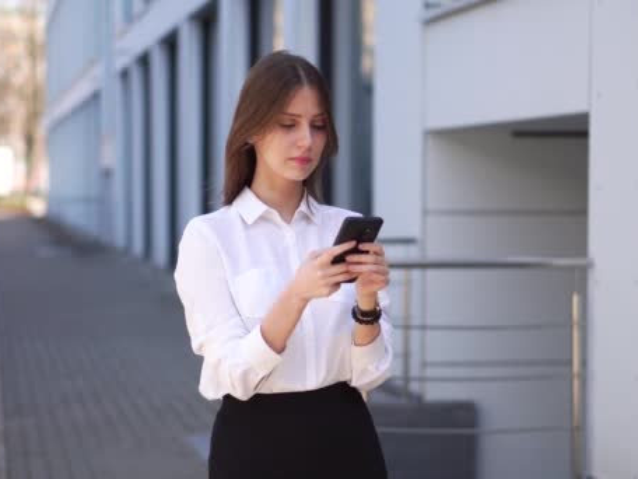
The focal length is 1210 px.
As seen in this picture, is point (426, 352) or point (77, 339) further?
point (77, 339)

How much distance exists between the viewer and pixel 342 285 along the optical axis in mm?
2463

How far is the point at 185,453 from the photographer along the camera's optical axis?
700 centimetres

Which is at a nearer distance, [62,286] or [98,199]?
[62,286]

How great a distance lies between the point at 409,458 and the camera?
6684mm

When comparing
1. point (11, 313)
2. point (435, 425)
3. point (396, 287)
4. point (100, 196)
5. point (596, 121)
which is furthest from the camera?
point (100, 196)

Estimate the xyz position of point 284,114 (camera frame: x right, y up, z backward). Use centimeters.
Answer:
(-7, 25, -239)

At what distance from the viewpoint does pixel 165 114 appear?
20.8 meters

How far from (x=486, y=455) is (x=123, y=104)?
19.5 m

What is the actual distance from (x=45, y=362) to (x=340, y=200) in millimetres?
3016

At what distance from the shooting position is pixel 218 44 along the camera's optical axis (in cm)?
1681

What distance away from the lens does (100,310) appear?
14661 mm

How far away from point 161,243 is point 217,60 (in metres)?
4.71

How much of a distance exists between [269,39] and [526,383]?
6909 mm

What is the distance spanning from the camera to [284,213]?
2.54 meters

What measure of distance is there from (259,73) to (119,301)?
13501mm

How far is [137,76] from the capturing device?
23.8 metres

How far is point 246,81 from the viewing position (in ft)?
7.98

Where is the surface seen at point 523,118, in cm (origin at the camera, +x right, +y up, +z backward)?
(114, 67, -670)

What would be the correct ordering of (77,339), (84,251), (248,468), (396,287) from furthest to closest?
1. (84,251)
2. (77,339)
3. (396,287)
4. (248,468)

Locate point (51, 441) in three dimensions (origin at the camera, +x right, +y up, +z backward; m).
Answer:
(-1.61, -1.22, -7.28)

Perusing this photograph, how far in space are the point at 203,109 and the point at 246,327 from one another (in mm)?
15345

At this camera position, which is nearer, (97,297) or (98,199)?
(97,297)
